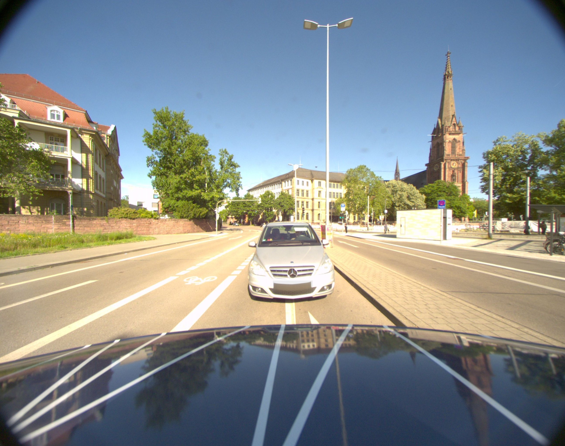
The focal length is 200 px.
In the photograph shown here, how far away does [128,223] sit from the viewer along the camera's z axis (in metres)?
23.7

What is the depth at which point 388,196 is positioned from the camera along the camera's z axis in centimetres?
7017

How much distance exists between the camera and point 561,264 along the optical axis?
8036 millimetres

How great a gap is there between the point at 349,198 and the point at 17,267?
240 ft

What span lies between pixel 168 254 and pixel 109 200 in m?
40.2

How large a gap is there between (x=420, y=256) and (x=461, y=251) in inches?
142

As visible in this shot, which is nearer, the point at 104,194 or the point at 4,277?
the point at 4,277

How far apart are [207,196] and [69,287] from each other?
2707 centimetres

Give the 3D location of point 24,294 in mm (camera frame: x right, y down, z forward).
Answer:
(-6714, 1805, 5136)

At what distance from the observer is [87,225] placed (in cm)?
2093

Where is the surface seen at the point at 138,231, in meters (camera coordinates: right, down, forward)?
(-17.94, 0.76, 24.60)

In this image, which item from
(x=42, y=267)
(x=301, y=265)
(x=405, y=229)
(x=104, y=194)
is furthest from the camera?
(x=104, y=194)

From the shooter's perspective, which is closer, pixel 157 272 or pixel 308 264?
pixel 308 264

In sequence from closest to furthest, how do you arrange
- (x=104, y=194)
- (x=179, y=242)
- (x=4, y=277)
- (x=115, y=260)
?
(x=4, y=277)
(x=115, y=260)
(x=179, y=242)
(x=104, y=194)

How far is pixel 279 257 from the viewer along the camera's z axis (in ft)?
13.3

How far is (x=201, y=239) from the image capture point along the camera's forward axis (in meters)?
22.0

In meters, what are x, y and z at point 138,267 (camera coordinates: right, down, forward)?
(-6.01, 1.76, 8.22)

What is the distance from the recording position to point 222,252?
1209cm

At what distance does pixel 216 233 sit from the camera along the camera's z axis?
3338 cm

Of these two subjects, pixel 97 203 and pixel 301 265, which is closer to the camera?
pixel 301 265

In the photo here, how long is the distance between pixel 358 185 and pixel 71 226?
6610 cm

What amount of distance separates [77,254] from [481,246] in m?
26.5

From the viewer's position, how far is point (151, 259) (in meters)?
9.94
